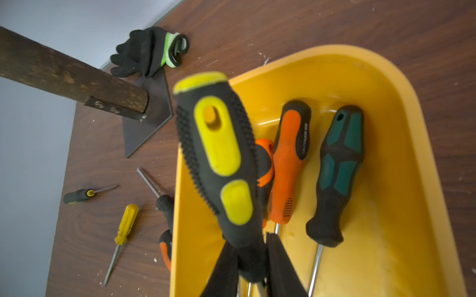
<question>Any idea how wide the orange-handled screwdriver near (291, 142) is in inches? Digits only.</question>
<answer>0.9</answer>
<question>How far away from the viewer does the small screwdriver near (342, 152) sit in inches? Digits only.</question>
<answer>4.7</answer>
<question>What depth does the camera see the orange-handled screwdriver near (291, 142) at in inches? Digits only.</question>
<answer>5.4</answer>
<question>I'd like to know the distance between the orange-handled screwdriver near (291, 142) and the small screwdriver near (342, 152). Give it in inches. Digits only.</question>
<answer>1.4</answer>
